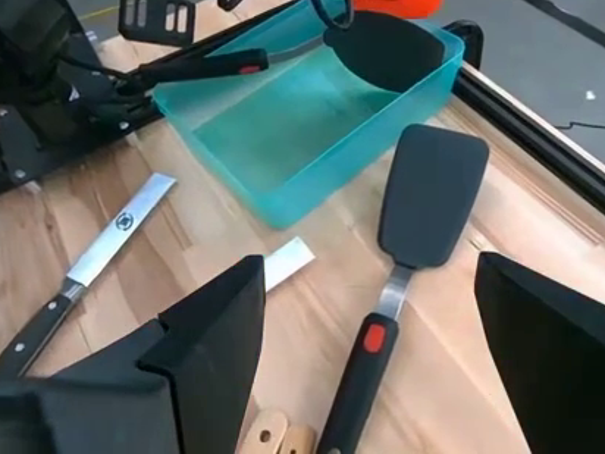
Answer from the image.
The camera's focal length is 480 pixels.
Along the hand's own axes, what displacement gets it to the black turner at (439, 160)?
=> 7.9 centimeters to the right / 6.5 centimeters down / 29.3 centimeters forward
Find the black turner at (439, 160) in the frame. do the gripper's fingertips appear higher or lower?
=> Lower
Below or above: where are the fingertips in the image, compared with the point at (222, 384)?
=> Above
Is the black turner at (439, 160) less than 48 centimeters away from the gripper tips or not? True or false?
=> True
